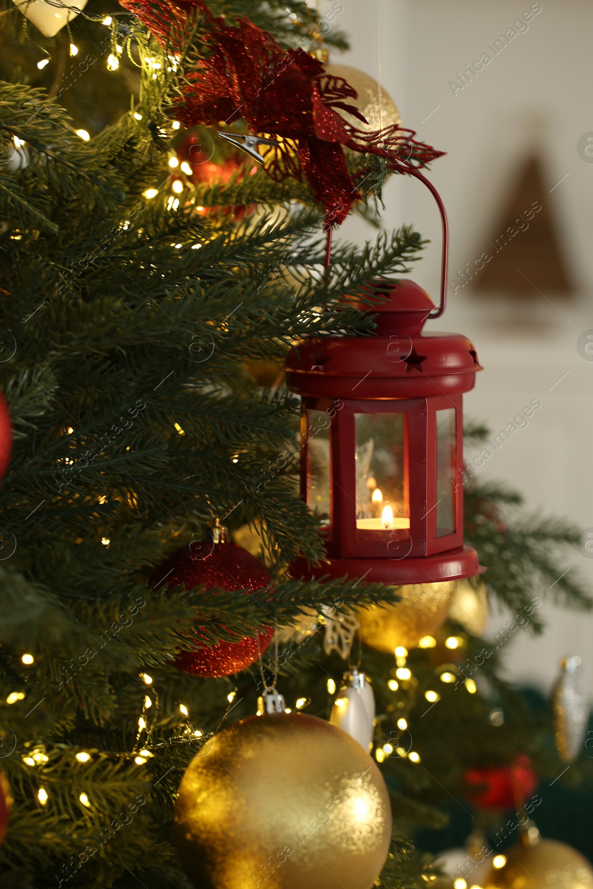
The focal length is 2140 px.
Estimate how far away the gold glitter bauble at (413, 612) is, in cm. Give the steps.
Edge pixels: (363, 641), (455, 584)
Real span ~ 5.6 cm
Apparent span = sqrt((455 - 363)**2 + (641 - 584)**2) = 108 px
Distance from the camera = focal length * real span / apparent span = 2140 * 5.6 / 108 = 111.0 cm
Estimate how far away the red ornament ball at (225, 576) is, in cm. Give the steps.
Edge pixels: (212, 542), (212, 677)
Real span ~ 6.2 cm
Apparent span = 677 - 542 = 135 px
Distance from the camera = focal length * real span / apparent span = 2140 * 6.2 / 135 = 98.3 cm
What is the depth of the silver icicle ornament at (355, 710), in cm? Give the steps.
Edge pixels: (354, 668), (369, 752)
Real span ~ 4.3 cm
Apparent span = sqrt((369 - 354)**2 + (752 - 668)**2) = 85 px
Distance from the camera = focal length * real span / apparent span = 2140 * 4.3 / 85 = 108.3 cm
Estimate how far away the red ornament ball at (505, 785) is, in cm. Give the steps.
Edge pixels: (467, 795), (537, 776)
Real span ~ 4.8 cm
Apparent span = sqrt((537 - 467)**2 + (795 - 776)**2) = 73 px
Distance from the camera = focal length * real span / apparent span = 2140 * 4.8 / 73 = 140.7 cm
